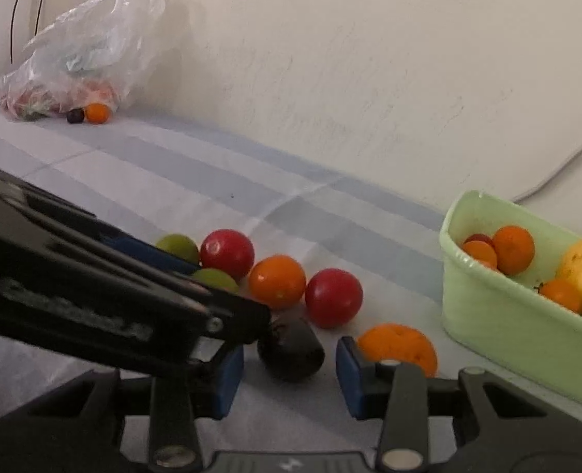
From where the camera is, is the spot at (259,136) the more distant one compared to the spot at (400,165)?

yes

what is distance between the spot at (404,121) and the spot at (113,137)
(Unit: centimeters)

I get 32.3 cm.

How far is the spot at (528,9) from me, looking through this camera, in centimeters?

Around 27.2 cm.

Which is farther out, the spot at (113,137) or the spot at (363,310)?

The spot at (113,137) is further away.

